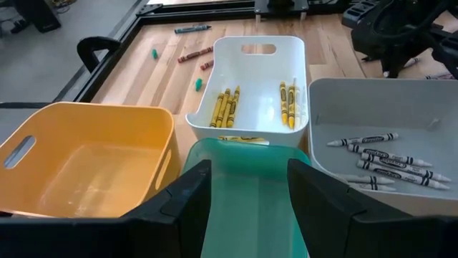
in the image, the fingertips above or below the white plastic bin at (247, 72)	below
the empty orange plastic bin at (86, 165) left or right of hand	left
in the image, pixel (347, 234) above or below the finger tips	below
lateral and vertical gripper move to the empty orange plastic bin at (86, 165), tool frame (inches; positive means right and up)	-8.7, -4.2
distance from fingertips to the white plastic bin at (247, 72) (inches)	12.6
